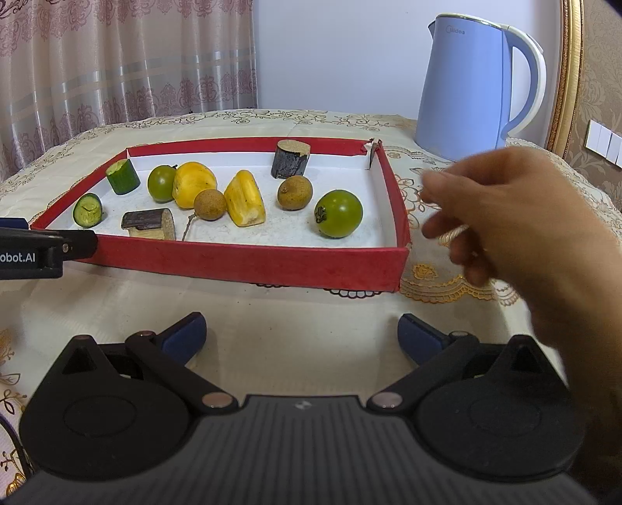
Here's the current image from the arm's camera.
Set the gripper width for the green tomato @ (338, 209): how wide is it? No need to be exact.
0.04 m
What's the range from the camera to the red-walled tray @ (333, 267)? No need to be exact.
0.16 m
Pick the farther one: the green tomato @ (338, 209) or the light blue electric kettle @ (467, 88).
The light blue electric kettle
